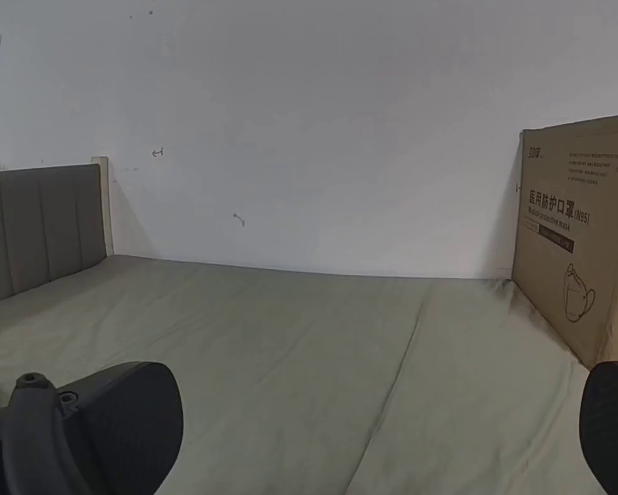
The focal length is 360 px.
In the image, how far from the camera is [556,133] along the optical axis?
0.722 meters

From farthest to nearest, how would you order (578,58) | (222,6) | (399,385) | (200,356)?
(222,6) → (578,58) → (200,356) → (399,385)

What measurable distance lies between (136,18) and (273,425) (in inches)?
57.36

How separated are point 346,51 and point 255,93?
13.01 inches

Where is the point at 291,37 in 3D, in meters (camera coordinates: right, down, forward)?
(-0.079, -0.677, 1.041)

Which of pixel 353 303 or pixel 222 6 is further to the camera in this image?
pixel 222 6

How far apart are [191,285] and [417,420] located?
776mm

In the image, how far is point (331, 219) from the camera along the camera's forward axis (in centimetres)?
115.8

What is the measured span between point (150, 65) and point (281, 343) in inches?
43.69

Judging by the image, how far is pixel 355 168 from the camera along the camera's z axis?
1.103 meters

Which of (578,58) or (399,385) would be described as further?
(578,58)

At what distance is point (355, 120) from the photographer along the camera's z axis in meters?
1.066

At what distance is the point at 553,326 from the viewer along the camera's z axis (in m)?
0.728

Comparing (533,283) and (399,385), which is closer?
(399,385)

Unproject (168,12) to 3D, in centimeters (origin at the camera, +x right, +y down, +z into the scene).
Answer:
(-57.6, -84.9, 110.8)

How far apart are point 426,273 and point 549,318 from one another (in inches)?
17.51

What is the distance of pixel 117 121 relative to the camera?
1253 mm

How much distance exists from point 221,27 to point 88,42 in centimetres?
68.2

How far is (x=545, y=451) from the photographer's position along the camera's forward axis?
0.374 meters

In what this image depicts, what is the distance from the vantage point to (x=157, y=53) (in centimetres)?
115.4

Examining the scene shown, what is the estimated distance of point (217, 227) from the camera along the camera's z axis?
1.255 m

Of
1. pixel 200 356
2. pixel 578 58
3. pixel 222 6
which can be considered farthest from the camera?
pixel 222 6

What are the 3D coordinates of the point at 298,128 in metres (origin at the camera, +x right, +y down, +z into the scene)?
(-0.042, -0.379, 1.111)
